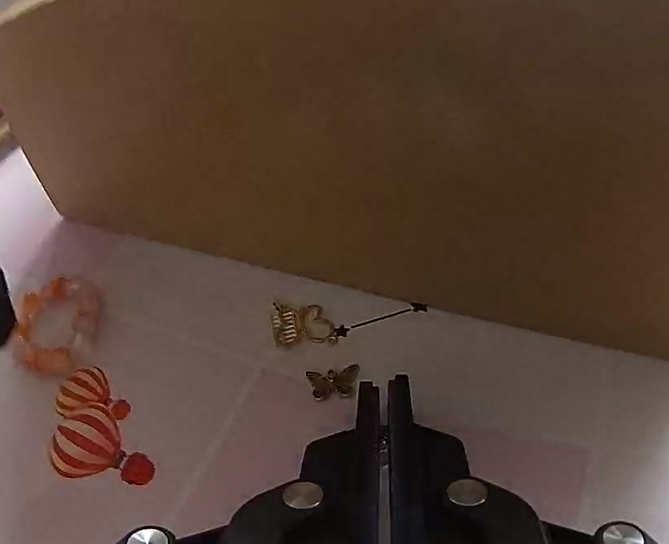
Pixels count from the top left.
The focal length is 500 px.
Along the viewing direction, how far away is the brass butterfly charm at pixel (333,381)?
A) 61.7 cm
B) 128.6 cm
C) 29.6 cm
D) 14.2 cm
D) 14.2 cm
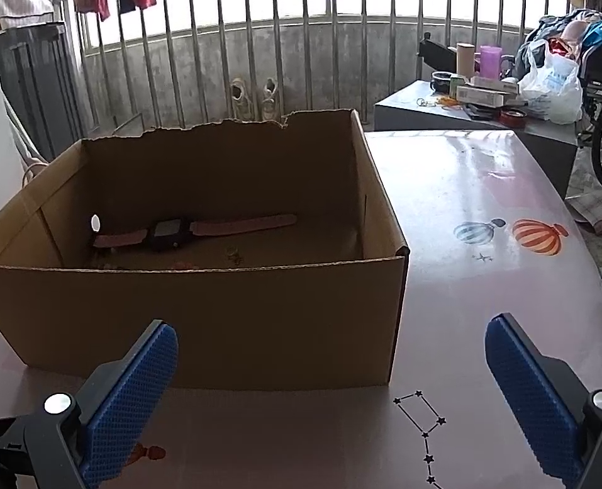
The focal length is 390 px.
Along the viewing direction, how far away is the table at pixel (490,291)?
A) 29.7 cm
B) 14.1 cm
A) 29.7 cm
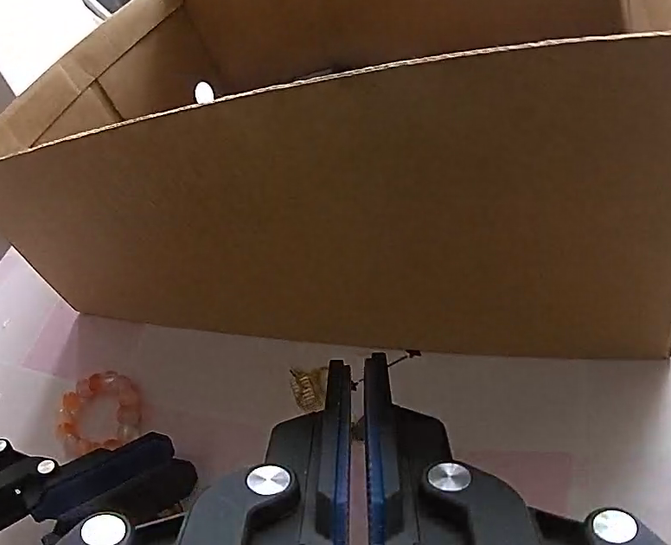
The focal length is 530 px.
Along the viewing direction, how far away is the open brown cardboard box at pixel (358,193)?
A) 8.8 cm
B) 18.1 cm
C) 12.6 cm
C) 12.6 cm
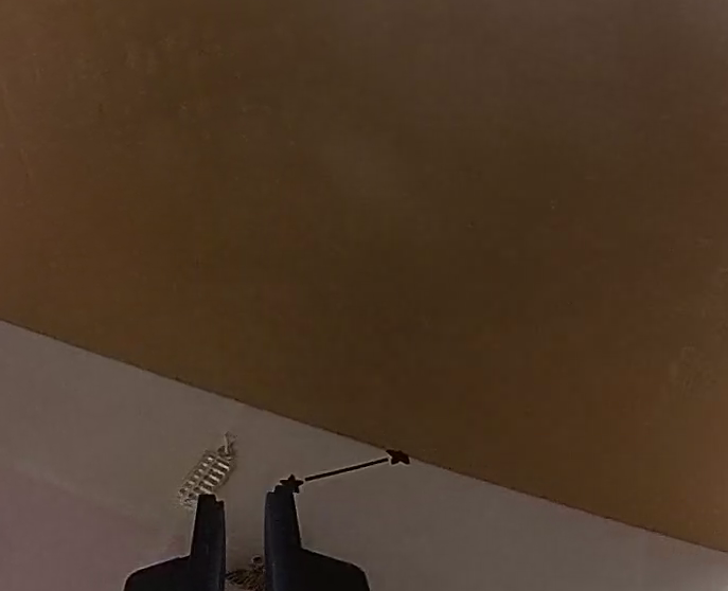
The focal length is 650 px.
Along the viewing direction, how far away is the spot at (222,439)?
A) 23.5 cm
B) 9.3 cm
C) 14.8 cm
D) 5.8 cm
C) 14.8 cm
